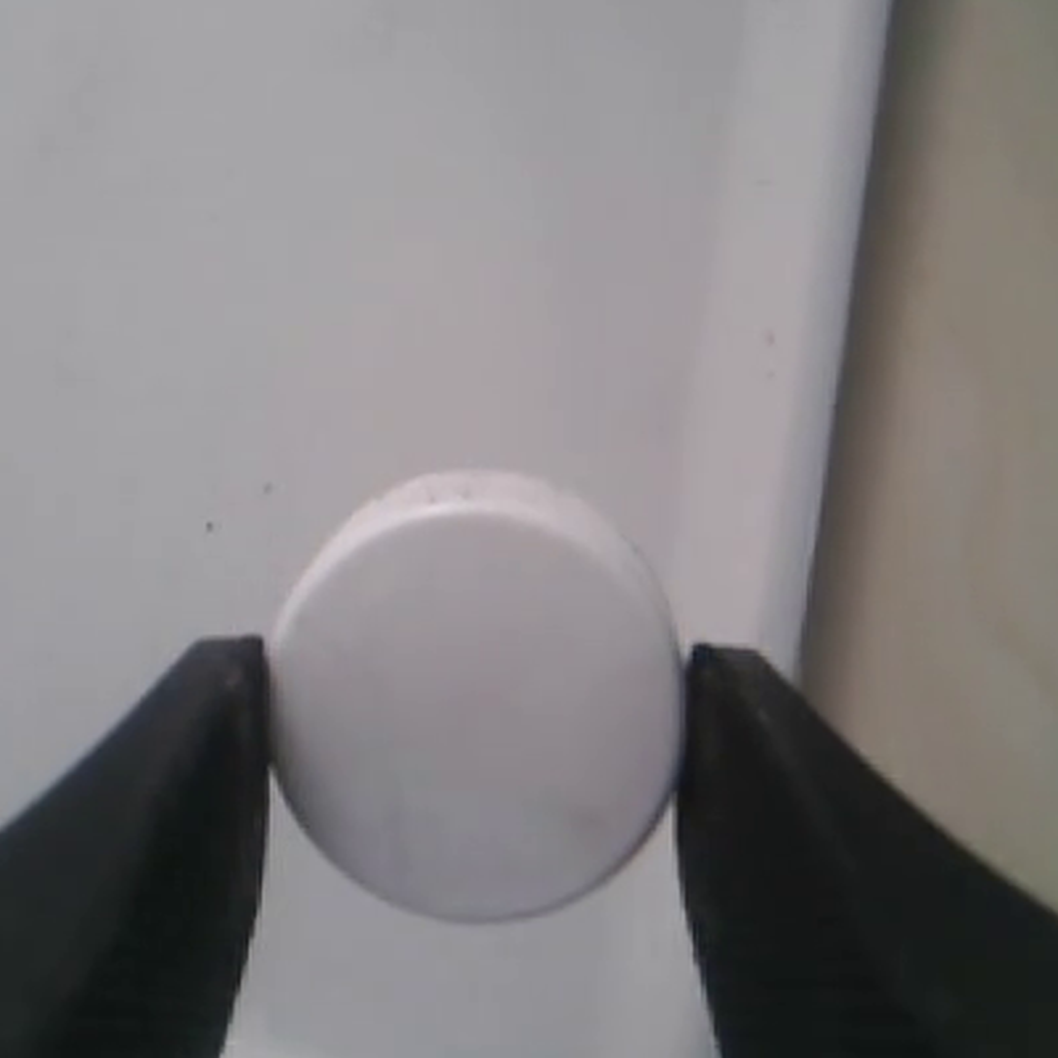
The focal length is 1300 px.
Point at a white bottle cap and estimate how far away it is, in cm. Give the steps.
Pixel: (474, 670)
Endpoints: (476, 474), (476, 919)
Size in pixels = 919 − 474 = 445 px
Real size ≈ 3.6 cm
Depth = focal length × real size / size in pixels = 1300 × 3.6 / 445 = 10.5 cm
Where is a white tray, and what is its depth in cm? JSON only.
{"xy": [165, 186], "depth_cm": 20.5}
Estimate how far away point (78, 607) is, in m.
0.21
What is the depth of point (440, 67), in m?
0.19
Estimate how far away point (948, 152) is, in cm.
17.8
